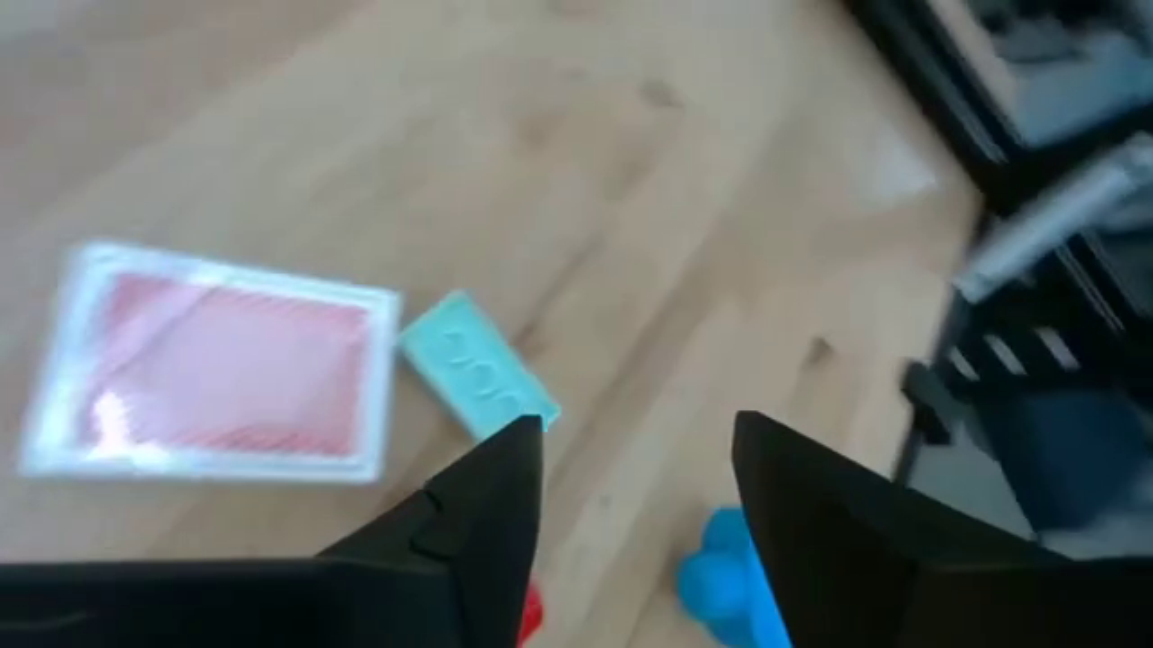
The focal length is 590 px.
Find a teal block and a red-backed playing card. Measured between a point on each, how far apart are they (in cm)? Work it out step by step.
Teal block: pixel (480, 366), depth ≈ 22.5 cm
Red-backed playing card: pixel (215, 377), depth ≈ 17.5 cm
Offset across the image ≈ 7.2 cm
Depth offset = 22.5 − 17.5 = 5.0 cm
Distance = √(offset across the image² + depth offset²) = √(7.2² + 5.0²) = 8.8 cm
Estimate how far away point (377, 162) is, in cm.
23.4
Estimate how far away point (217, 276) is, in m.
0.18
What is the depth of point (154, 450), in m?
0.16
